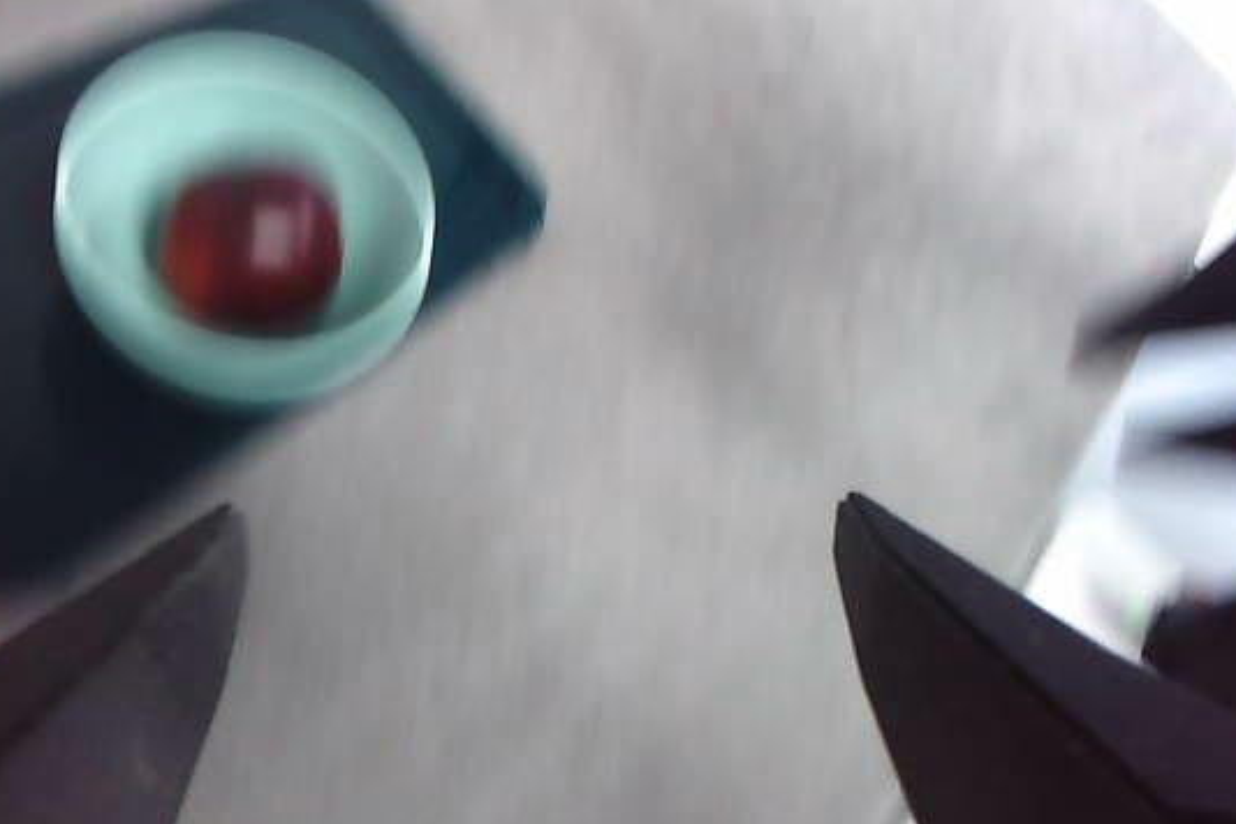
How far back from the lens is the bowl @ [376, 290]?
37.8 centimeters

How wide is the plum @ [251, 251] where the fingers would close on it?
6.1 centimeters

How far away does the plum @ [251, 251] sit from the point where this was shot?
35.4 centimeters

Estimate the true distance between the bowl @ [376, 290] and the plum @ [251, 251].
4.7 centimeters

